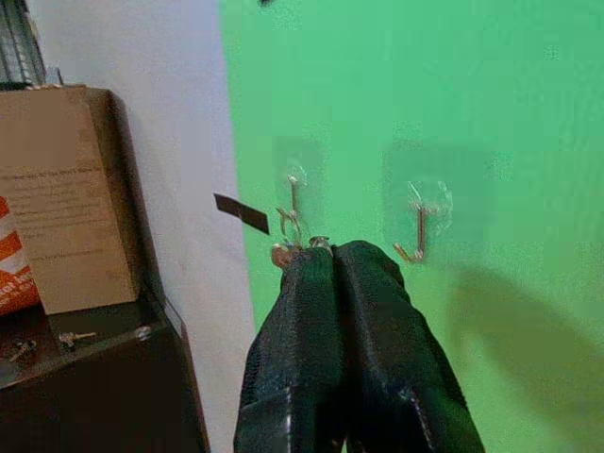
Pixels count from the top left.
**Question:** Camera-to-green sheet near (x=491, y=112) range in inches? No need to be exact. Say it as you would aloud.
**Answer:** Five inches

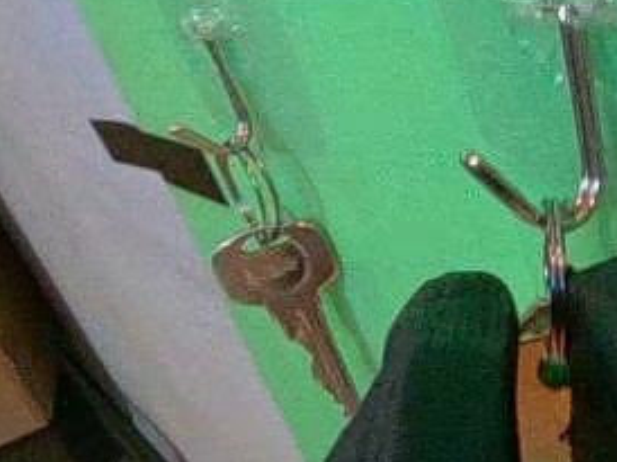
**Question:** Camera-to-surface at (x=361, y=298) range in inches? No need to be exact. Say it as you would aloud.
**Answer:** Eight inches

